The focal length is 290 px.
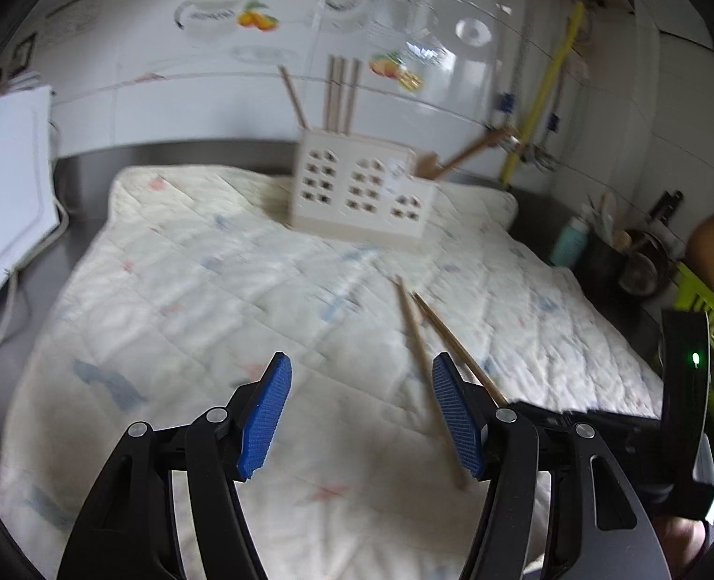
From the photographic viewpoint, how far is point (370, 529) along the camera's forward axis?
11.9 cm

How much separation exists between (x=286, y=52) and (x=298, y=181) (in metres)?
0.22

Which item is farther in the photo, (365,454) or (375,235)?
(375,235)

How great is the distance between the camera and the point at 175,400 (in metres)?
0.16

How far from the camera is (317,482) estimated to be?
13.9cm

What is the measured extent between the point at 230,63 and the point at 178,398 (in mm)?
445

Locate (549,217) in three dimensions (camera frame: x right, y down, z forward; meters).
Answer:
(0.517, -0.193, 0.634)

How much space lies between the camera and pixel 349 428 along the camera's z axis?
174 mm

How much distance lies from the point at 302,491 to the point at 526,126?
696 mm

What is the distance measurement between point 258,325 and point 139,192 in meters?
0.33

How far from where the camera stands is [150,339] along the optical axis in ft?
0.62

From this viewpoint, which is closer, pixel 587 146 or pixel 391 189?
pixel 391 189

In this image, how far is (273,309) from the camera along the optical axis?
0.25m

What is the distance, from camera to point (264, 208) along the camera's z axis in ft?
1.40

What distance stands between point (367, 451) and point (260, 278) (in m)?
0.20

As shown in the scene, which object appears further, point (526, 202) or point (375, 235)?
point (526, 202)

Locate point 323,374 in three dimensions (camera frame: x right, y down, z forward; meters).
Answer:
(-0.025, 0.062, 0.207)

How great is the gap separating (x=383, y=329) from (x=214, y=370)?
150mm

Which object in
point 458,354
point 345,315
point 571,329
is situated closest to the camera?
point 458,354

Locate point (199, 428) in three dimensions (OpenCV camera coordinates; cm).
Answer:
(-4.3, 3.8, 6.5)

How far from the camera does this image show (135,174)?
12.72 inches

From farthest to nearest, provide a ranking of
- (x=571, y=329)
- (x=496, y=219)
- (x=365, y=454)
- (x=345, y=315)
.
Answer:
1. (x=496, y=219)
2. (x=571, y=329)
3. (x=345, y=315)
4. (x=365, y=454)

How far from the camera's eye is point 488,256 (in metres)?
0.46
